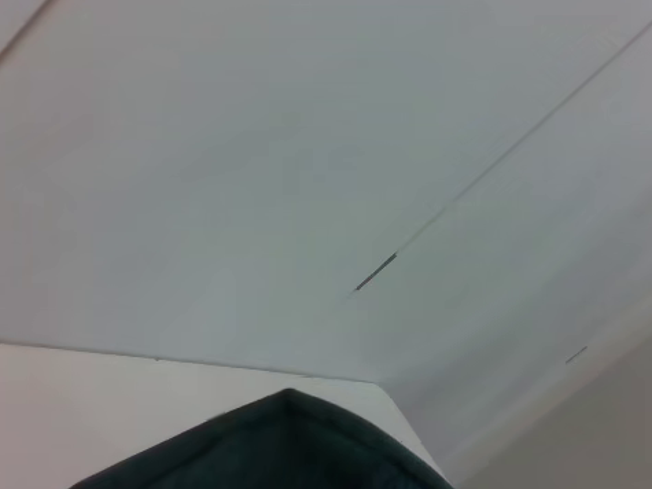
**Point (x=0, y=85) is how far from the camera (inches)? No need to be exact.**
Around 13 inches

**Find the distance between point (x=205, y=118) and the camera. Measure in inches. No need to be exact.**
Around 16 inches

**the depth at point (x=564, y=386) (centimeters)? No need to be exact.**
Around 147 centimeters

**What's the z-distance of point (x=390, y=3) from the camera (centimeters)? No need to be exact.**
Around 41 centimeters

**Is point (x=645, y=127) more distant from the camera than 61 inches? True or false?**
False

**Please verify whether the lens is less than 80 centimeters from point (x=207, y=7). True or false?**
True

